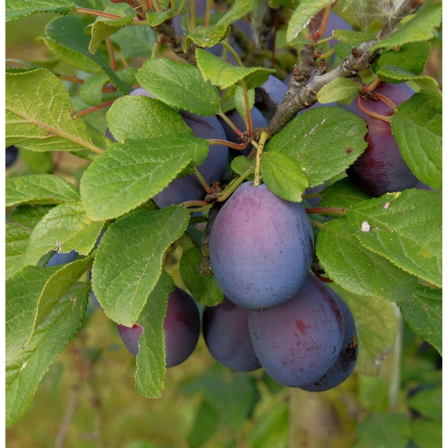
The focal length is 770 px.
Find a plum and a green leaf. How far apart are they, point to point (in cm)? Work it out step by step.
Plum: at (260, 247), depth ~ 27.4 cm
Green leaf: at (42, 350), depth ~ 30.8 cm
Gap across the image ~ 9.5 cm
Depth gap = 30.8 - 27.4 = 3.4 cm
Straight-line distance = sqrt(gap across the image**2 + depth gap**2) = sqrt(9.5**2 + 3.4**2) = 10.1 cm
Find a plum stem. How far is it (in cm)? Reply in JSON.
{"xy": [259, 156], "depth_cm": 28.4}
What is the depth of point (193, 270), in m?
0.33
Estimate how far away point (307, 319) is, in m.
0.31
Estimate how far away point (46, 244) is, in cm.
29.5
